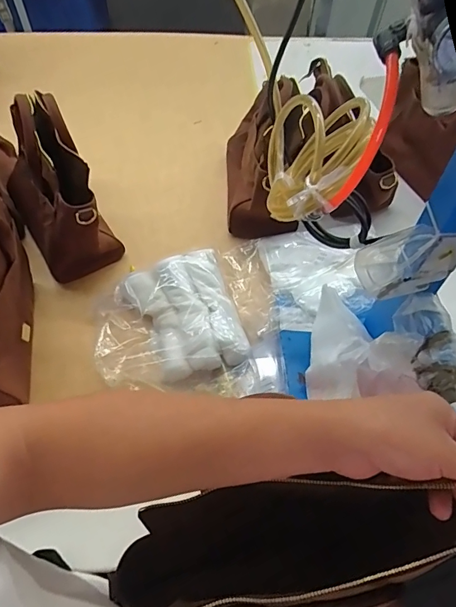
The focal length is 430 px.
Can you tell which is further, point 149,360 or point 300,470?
point 149,360

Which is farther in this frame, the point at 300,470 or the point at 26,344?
the point at 26,344

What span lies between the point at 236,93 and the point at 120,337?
848mm

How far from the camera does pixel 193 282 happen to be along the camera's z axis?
653mm

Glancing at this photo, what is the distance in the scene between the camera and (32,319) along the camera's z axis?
2.112ft

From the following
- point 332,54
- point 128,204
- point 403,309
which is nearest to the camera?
point 403,309

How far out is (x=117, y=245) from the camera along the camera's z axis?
717mm

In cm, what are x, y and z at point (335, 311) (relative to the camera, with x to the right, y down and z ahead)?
(13.9, 1.0, 55.0)

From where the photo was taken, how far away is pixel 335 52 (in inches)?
41.86

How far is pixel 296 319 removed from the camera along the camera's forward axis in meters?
0.63

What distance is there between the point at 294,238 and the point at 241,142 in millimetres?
240

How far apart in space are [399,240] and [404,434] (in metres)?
0.20

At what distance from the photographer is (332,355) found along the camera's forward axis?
537 millimetres

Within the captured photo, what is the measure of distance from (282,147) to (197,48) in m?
0.81

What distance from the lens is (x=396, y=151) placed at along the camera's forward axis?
2.830 ft

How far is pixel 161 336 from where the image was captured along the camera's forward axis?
0.63 metres

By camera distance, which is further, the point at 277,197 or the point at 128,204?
the point at 128,204

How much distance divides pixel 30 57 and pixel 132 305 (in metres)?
0.82

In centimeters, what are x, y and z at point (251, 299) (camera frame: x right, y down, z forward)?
(3.7, -0.6, 67.5)

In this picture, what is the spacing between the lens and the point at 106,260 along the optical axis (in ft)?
2.38

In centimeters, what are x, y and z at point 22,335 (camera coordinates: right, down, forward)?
(-29.1, 4.5, 60.3)

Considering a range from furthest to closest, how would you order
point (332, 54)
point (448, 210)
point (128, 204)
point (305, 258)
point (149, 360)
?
point (332, 54) > point (128, 204) > point (305, 258) > point (149, 360) > point (448, 210)

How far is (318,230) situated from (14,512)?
1.459ft
